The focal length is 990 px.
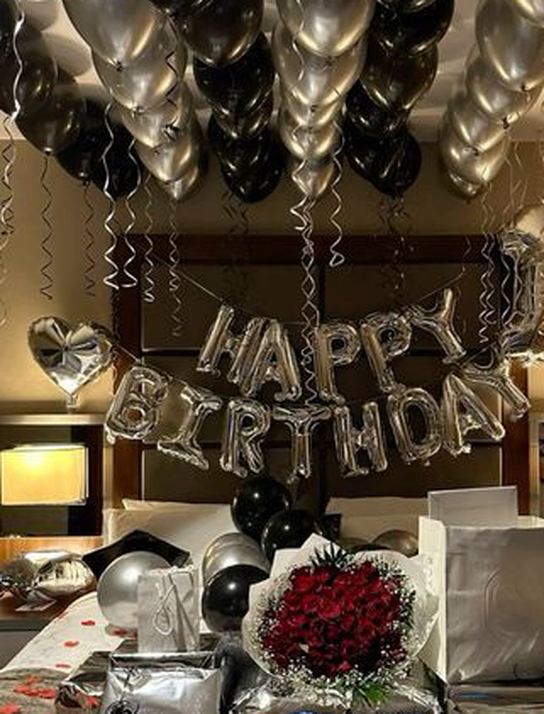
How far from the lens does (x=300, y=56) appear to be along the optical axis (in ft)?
8.79

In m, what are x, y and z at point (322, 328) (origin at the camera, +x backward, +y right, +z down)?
(-3.58, 0.18, -0.10)

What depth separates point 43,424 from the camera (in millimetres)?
4087

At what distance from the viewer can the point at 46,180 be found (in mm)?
4199

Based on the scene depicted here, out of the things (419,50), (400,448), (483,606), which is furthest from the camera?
(400,448)

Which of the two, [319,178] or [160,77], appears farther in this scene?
[319,178]

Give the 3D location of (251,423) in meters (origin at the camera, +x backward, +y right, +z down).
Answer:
(-3.62, -0.07, 0.24)

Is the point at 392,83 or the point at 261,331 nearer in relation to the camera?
the point at 392,83

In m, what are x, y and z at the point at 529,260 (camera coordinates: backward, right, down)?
(-3.47, 0.91, -0.34)

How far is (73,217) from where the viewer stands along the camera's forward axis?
13.8ft

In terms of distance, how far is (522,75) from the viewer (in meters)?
2.56

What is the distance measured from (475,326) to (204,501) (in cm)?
133

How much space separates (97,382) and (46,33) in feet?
4.92

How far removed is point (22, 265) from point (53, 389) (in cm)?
53

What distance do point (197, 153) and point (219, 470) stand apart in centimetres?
127

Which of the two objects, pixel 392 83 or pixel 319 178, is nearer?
pixel 392 83

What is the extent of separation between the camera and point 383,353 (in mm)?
3657

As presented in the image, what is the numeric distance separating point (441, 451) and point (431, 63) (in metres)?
1.75

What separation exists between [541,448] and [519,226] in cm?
103

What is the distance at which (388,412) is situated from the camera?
3.71 meters

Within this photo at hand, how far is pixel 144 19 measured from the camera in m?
2.42

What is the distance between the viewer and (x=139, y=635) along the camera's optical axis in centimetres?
209

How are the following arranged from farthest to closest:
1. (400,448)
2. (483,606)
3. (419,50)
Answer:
1. (400,448)
2. (419,50)
3. (483,606)
